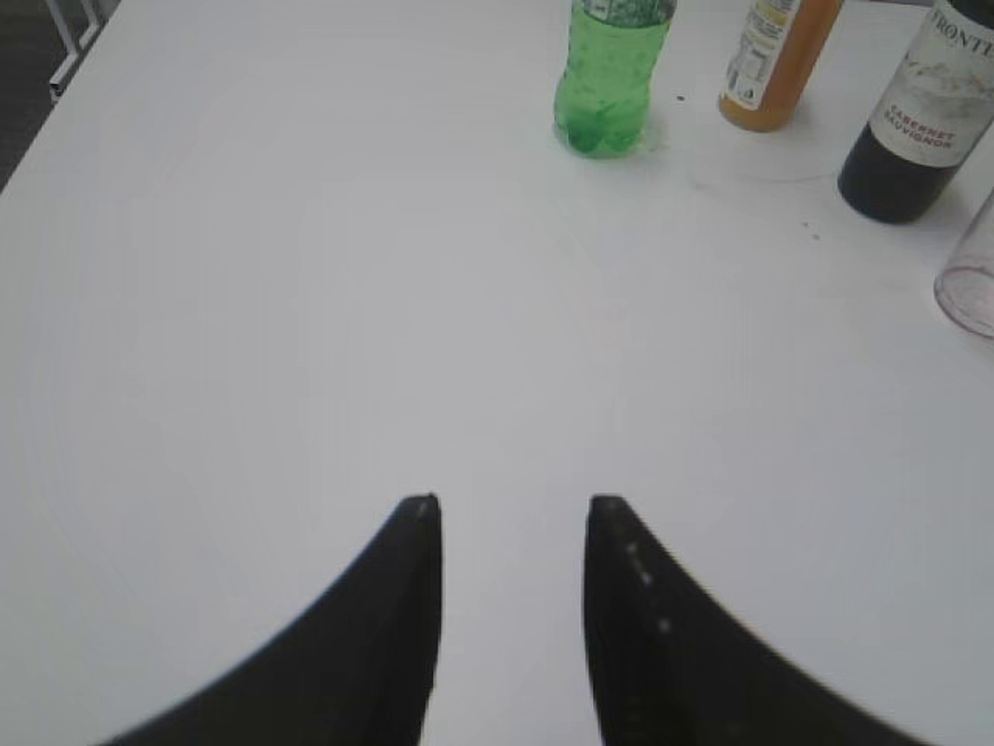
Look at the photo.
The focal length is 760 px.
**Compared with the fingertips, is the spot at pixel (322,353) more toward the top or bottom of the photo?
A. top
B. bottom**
A

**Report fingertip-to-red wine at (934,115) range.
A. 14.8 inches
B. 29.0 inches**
A

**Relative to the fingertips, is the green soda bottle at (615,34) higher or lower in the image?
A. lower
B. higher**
B

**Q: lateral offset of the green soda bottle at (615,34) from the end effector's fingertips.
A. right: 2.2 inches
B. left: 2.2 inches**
A

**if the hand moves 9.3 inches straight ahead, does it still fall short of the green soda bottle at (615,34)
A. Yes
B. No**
A

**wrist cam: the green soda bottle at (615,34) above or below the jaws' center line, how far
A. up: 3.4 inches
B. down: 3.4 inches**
A

